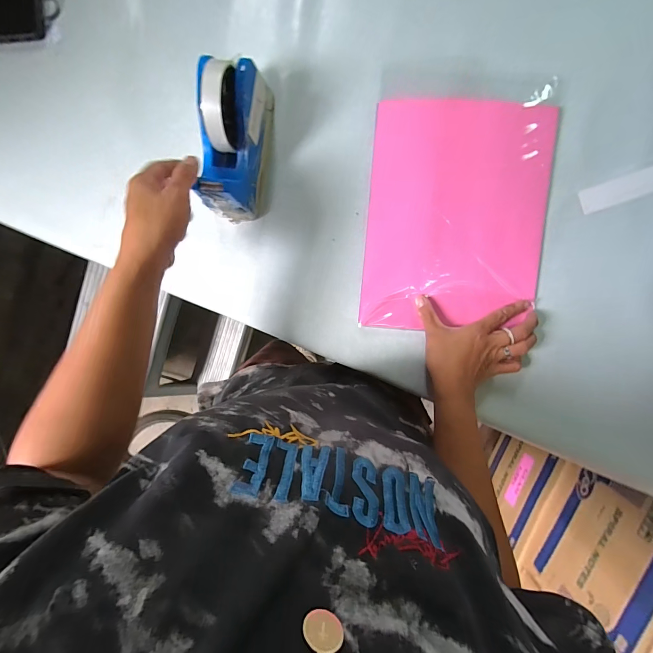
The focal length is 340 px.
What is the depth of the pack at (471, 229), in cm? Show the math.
Edges: (458, 98), (458, 325)
True span ≈ 28.2 cm
Apparent span = 325 − 98 = 227 px
Depth = focal length × true span / apparent span = 340 × 28.2 / 227 = 42.2 cm
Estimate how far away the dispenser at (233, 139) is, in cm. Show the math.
Edges: (240, 57), (236, 222)
True span ≈ 19.0 cm
Apparent span = √((240 − 236)² + (222 − 57)²) = 165 px
Depth = focal length × true span / apparent span = 340 × 19.0 / 165 = 39.2 cm
